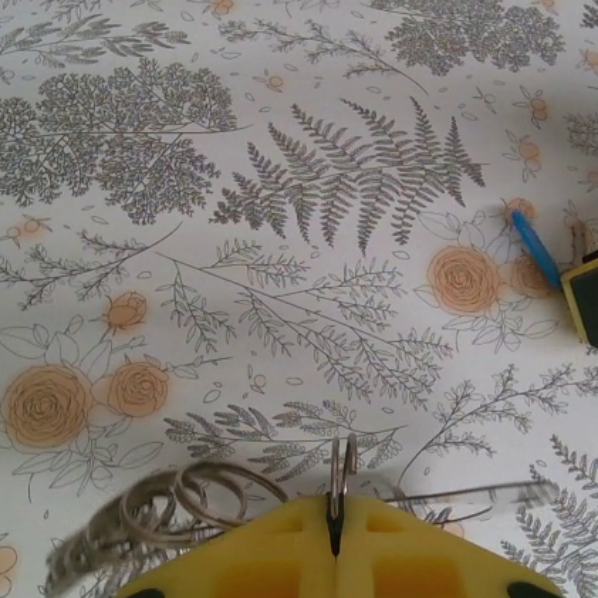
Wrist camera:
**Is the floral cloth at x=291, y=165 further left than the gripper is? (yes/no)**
yes

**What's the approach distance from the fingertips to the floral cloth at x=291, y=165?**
Close to 25 cm.

